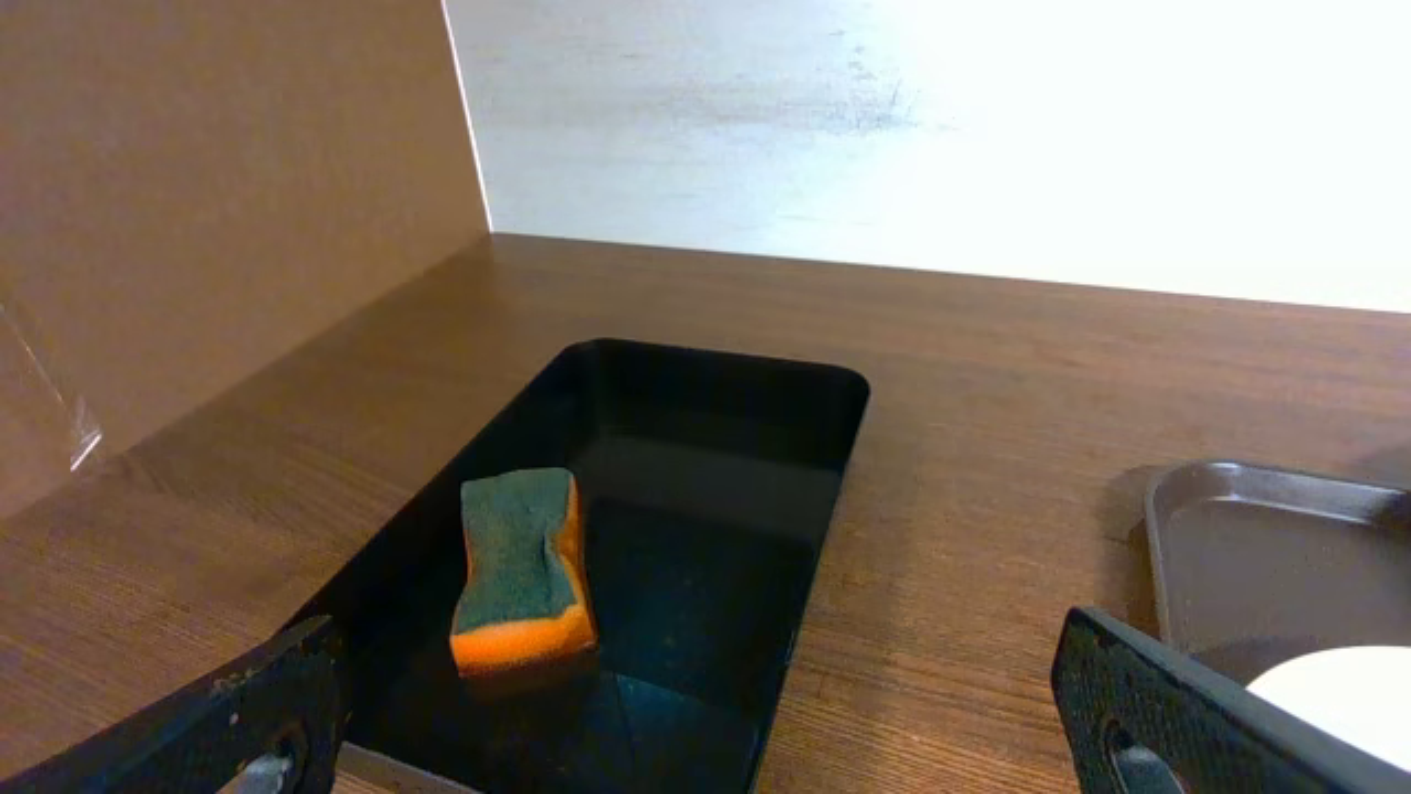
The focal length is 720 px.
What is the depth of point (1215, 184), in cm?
50.6
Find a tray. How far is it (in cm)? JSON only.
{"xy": [697, 437], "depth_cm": 42.6}
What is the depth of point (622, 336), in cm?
54.6
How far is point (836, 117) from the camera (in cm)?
57.9
